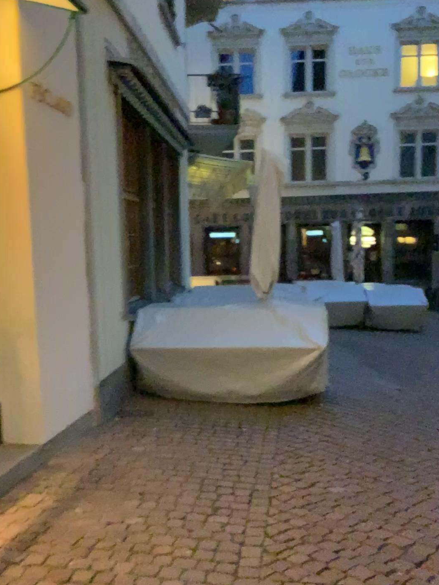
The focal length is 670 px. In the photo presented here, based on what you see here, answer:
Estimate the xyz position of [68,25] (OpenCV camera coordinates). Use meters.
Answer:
(-1.04, -1.83, 4.67)

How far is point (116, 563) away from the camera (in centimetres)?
291

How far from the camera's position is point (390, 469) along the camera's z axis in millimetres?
4374

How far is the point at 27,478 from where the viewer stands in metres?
3.92

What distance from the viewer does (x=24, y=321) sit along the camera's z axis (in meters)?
4.30

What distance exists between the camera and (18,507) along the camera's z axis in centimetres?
350

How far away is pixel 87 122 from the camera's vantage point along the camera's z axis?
4.96 m

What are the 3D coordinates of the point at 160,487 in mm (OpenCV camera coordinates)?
(-349, 1149, 3894)

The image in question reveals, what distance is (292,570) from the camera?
2909 millimetres

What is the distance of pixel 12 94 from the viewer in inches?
165

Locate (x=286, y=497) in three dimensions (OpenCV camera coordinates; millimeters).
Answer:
(382, 1177, 3811)

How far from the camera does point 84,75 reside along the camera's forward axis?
4910mm
